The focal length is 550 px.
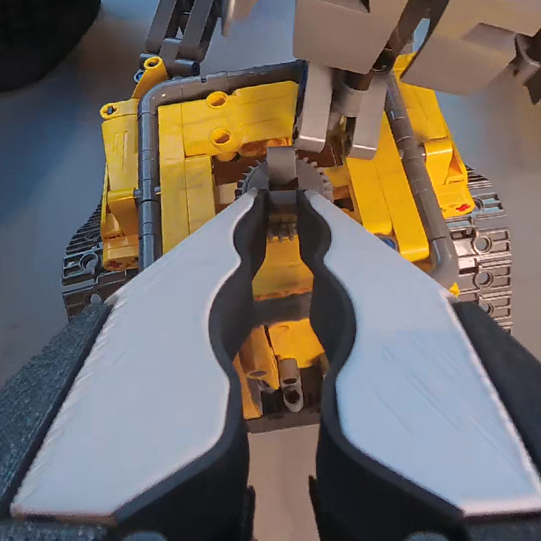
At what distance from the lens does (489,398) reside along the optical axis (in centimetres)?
7.7

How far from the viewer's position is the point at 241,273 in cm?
10.3

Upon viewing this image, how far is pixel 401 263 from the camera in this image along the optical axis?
10.5 cm

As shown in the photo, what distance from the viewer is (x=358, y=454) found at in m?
0.07
